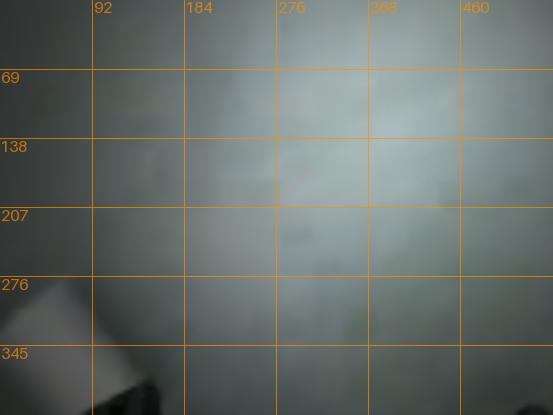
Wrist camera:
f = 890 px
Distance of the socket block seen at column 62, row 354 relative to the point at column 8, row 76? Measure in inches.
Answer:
It's about 4.2 inches.
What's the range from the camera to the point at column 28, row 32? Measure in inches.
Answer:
Close to 12.8 inches.
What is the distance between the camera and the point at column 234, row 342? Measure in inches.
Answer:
Depth: 12.7 inches.
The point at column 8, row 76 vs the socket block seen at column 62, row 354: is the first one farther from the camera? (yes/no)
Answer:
Yes.
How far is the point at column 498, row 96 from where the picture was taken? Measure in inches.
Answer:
Somewhere near 14.7 inches.
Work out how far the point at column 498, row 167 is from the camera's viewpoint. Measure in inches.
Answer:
14.5 inches from the camera.
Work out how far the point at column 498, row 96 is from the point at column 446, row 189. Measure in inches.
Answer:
That's roughly 1.9 inches.
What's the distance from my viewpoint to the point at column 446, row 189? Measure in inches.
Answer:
Around 14.1 inches.
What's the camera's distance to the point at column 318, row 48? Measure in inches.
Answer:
It's roughly 14.0 inches from the lens.
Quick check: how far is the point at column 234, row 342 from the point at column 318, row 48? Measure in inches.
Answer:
About 4.7 inches apart.
